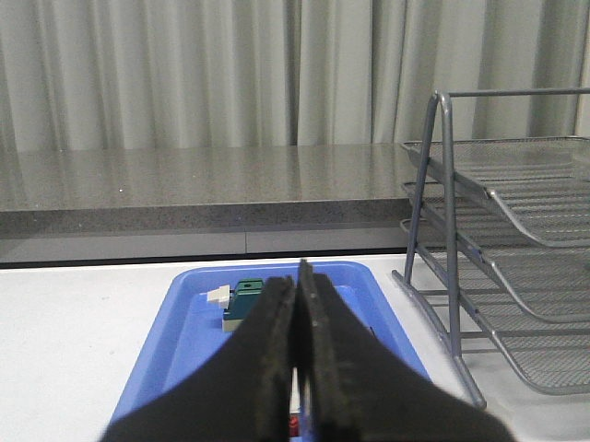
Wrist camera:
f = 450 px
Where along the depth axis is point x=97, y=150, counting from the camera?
Somewhere near 129.3 centimeters.
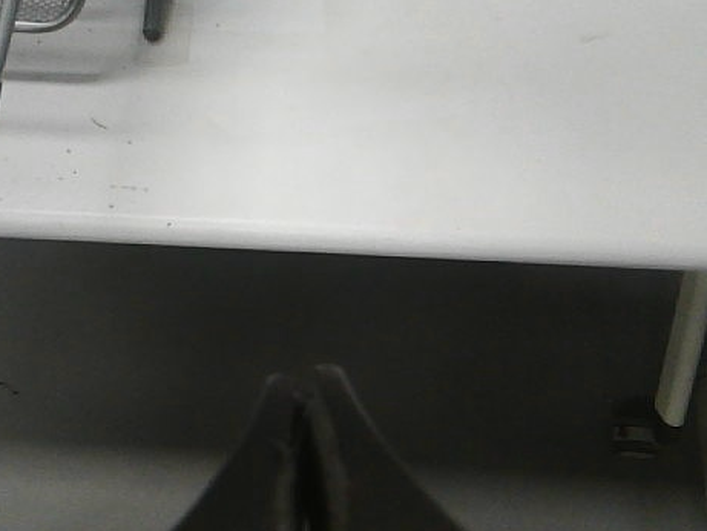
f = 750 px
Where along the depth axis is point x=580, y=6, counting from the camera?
Somewhere near 42.2 centimeters.
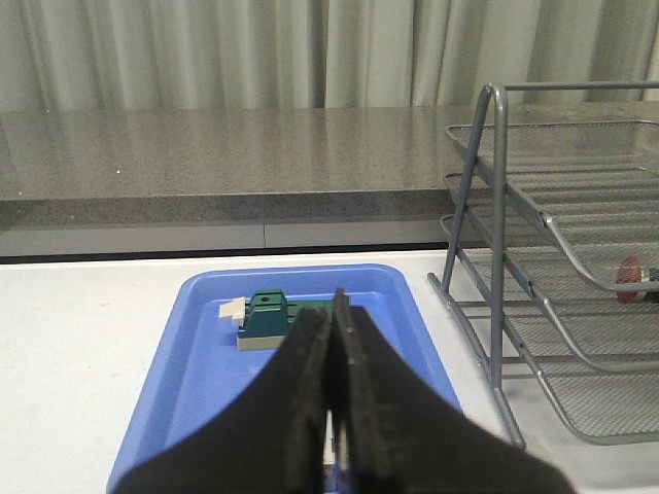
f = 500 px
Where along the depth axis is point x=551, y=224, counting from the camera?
Somewhere near 35.4 centimeters.
